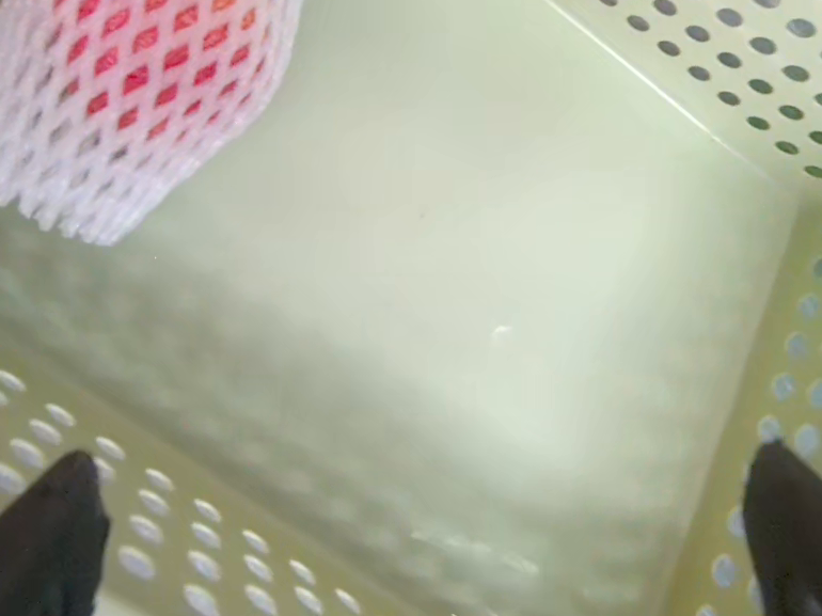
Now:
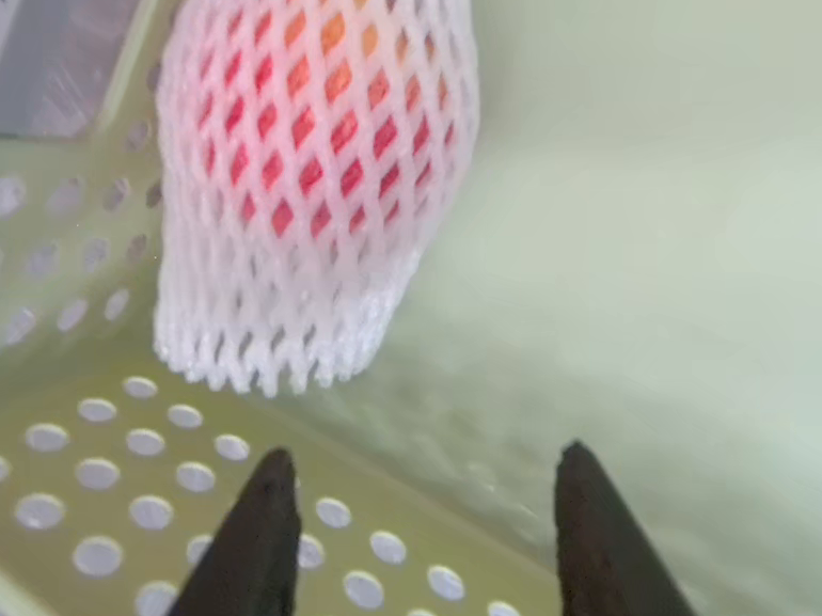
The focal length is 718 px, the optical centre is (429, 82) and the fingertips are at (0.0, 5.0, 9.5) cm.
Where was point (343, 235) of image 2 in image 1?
[177, 115]
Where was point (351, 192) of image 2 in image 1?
[199, 85]
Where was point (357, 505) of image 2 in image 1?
[31, 383]
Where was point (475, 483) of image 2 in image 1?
[141, 382]
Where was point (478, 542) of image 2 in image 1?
[135, 432]
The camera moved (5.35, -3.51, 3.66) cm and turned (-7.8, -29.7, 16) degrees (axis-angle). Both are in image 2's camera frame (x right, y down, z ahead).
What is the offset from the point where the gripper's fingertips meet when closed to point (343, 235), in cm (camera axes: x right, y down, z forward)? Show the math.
Match in image 1: (177, 115)
Lens distortion: small
Corrected for the turn = (177, 115) rotated by (7.8, 29.7, -16) degrees = (560, 31)
Shift in x = 560 - 343 = 217 px
Pixels from centre = 560 - 429 = 131 px
Depth = (focal length · move right - pixels from centre · move ahead) / shift = (718 · 5.35 - 131 · 3.66) / 217 = (3841.3 - 479.46) / 217 = 3361.84 / 217 = 15.5 cm
Right of the camera ≈ -1.9 cm
Down from the camera ≈ 3.1 cm
From the fingertips = (right, down, depth) - fingertips = (-1.9, 3.1, 15.5) - (0.0, 5.0, 9.5) = (-1.9, -1.9, 6.0) cm
If I closed now, would that point be between the fingertips? no
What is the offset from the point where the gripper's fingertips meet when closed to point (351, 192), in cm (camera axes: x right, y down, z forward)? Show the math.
Match in image 1: (199, 85)
Lens distortion: small
Corrected for the turn = (199, 85) rotated by (7.8, 29.7, -16) degrees = (572, -3)
Shift in x = 572 - 351 = 221 px
Pixels from centre = 572 - 429 = 143 px
Depth = (focal length · move right - pixels from centre · move ahead) / shift = (718 · 5.35 - 143 · 3.66) / 221 = (3841.3 - 523.38) / 221 = 3317.92 / 221 = 15.0 cm
Right of the camera = (x - centre x) · depth / focal length = (351 - 429) · 15.0 / 718 = -1.6 cm
Down from the camera = (y - centre y) · depth / focal length = (192 - 82) · 15.0 / 718 = 2.3 cm
From the fingertips = (right, down, depth) - fingertips = (-1.6, 2.3, 15.0) - (0.0, 5.0, 9.5) = (-1.6, -2.7, 5.5) cm
If I closed now, would that point be between the fingertips? no
